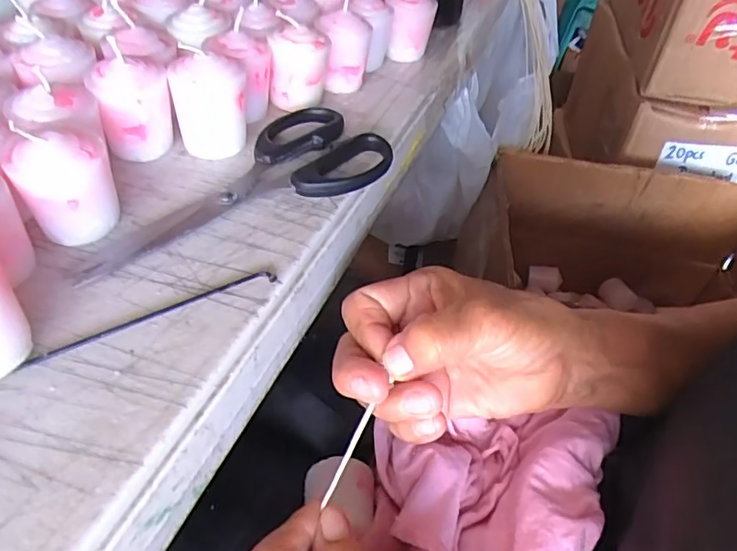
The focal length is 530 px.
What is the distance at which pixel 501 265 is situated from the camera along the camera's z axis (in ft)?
1.805

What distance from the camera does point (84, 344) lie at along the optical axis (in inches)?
8.02

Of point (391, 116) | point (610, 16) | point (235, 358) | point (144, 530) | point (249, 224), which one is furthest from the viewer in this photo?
point (610, 16)

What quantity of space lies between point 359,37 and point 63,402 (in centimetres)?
27.3

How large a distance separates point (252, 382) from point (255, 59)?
18.5 cm

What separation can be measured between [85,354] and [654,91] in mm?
685

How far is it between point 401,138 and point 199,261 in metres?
0.161

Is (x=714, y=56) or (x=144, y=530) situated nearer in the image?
(x=144, y=530)

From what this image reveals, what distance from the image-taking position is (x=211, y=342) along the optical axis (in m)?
0.211

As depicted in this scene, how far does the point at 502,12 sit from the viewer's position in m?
0.552

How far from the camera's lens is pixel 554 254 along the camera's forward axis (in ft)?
2.570

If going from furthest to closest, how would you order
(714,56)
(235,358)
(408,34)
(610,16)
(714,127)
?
(610,16)
(714,127)
(714,56)
(408,34)
(235,358)

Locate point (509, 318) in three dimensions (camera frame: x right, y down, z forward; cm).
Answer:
(6.0, 1.8, 22.7)

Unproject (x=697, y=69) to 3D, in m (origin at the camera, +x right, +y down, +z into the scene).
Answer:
(0.383, -0.239, 0.619)

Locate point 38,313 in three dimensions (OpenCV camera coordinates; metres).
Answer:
(-0.132, 0.015, 0.212)

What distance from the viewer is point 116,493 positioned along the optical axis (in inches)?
6.59

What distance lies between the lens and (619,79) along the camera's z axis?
0.749m

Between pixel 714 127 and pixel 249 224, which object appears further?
pixel 714 127

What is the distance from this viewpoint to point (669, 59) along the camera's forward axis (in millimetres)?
618

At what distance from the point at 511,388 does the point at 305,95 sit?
216 millimetres

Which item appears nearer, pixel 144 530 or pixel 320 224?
pixel 144 530

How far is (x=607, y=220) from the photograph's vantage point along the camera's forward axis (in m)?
0.725

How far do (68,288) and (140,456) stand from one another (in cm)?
8.7
